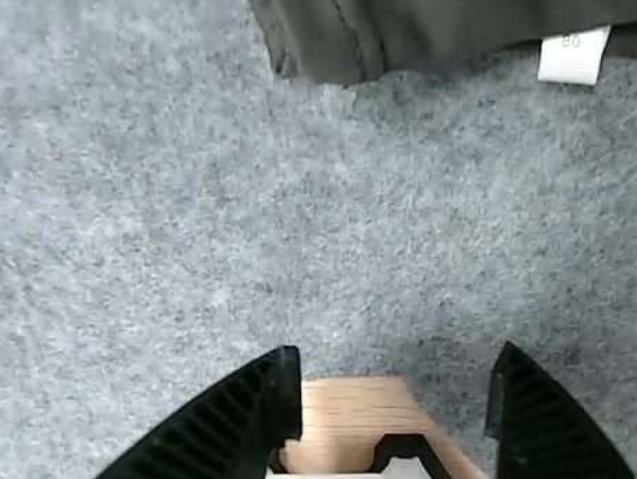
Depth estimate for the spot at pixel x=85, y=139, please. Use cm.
17
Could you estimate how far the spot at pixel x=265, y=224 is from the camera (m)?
0.18
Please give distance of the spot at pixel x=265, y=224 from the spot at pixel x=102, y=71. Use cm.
6
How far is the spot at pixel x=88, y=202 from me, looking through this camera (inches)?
7
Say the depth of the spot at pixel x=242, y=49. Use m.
0.16
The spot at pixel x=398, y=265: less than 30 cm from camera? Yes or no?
yes
